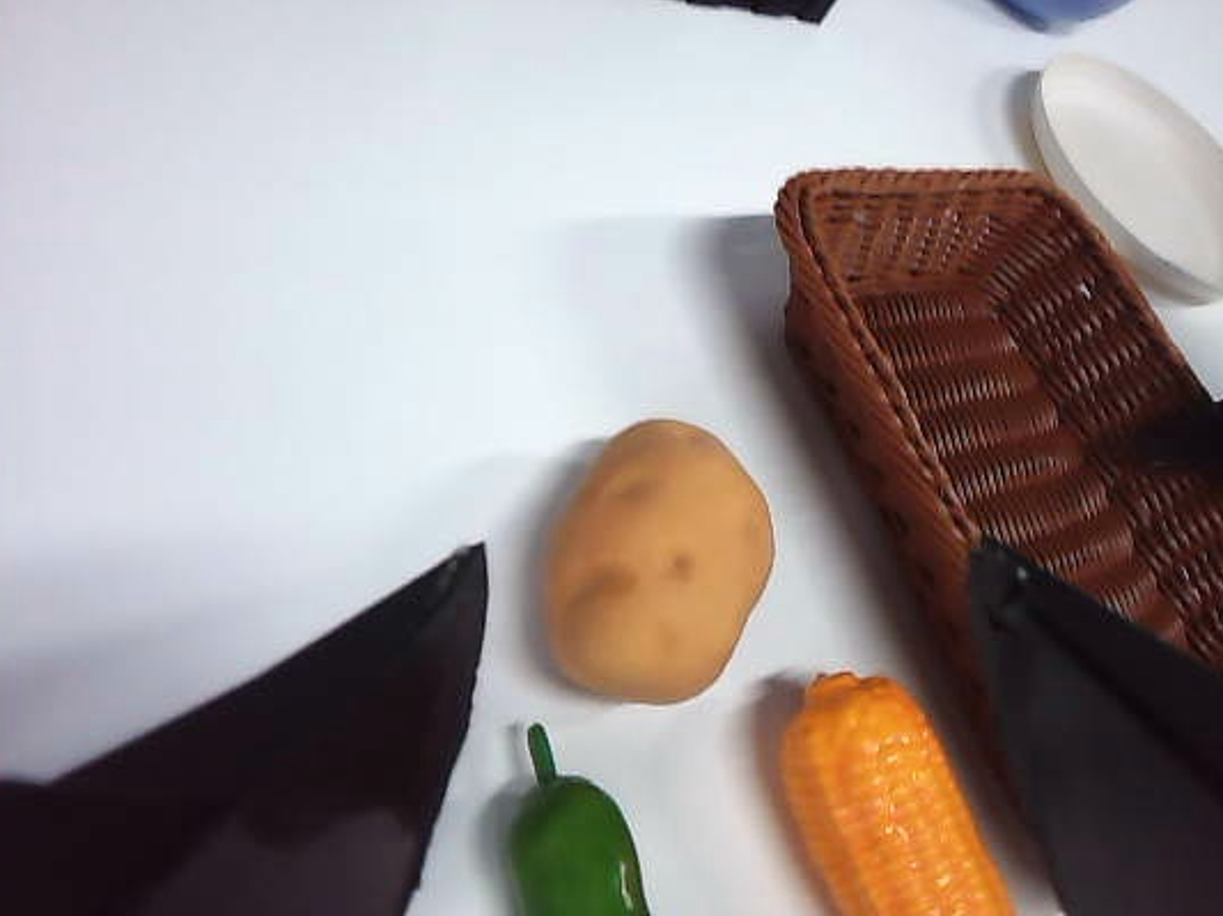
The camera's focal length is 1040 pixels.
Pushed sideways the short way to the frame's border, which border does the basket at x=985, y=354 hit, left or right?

right

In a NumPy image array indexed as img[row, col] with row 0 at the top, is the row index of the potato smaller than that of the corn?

yes

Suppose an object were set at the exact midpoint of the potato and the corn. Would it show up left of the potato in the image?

no

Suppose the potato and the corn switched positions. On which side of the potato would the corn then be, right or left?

left

